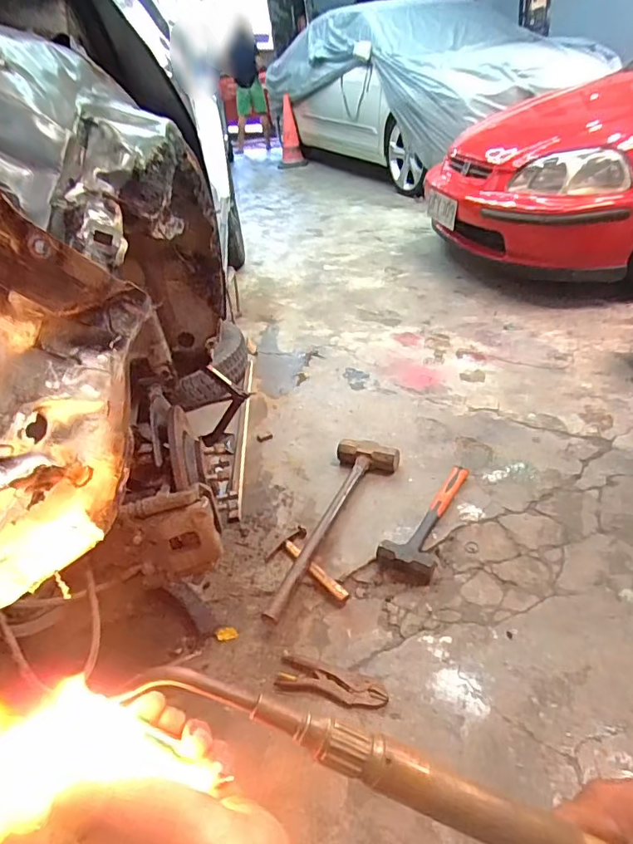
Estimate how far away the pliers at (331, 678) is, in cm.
95.7
